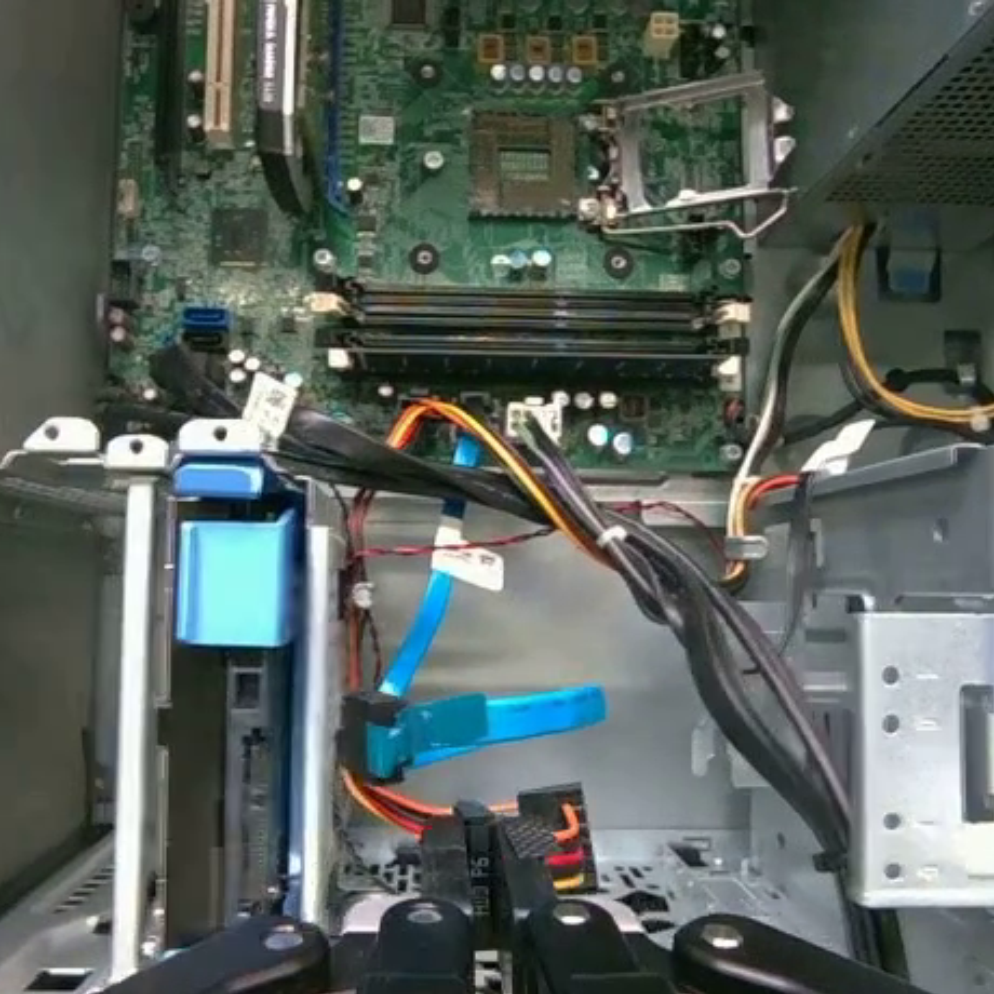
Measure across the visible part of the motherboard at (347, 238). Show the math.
Real size: about 23.9 cm
Endpoints: (115, 238), (737, 238)
Size in the image = 737 - 115 = 622 px
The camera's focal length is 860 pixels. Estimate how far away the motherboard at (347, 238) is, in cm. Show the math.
Depth = focal length * real size / size in the image = 860 * 23.9 / 622 = 33.0 cm
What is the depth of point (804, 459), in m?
0.34
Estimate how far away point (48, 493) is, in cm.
25.5
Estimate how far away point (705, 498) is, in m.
0.33
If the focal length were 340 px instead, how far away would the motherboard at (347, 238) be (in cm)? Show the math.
Depth = focal length * real size / size in the image = 340 * 23.9 / 622 = 13.1 cm
